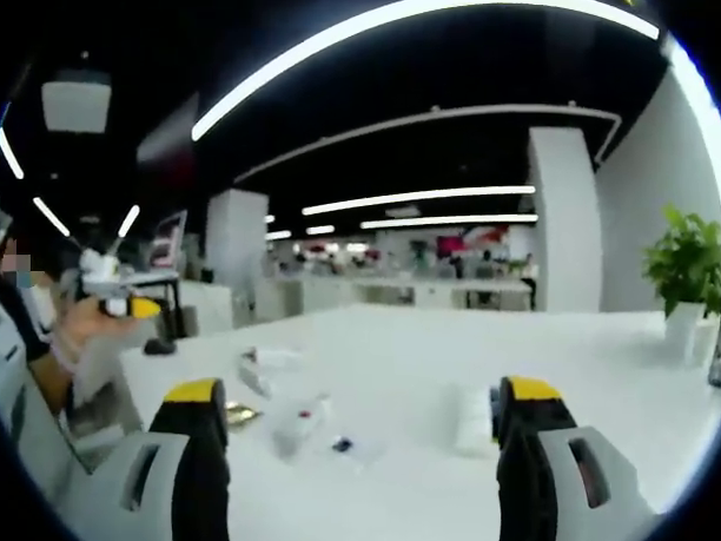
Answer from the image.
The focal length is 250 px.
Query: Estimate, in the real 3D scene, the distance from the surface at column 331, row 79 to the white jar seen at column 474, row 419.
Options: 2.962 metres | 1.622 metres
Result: 2.962 metres
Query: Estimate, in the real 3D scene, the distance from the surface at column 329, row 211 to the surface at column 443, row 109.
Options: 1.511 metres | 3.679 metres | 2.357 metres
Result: 3.679 metres
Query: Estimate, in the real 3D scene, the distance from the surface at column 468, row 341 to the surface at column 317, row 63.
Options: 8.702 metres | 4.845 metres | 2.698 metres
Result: 2.698 metres
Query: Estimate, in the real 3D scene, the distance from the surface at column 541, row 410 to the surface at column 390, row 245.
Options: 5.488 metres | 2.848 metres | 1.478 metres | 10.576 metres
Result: 5.488 metres
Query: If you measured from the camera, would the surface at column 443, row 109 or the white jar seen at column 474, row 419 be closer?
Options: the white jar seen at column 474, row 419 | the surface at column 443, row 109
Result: the white jar seen at column 474, row 419
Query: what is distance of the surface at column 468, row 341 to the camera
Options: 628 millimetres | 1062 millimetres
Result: 628 millimetres
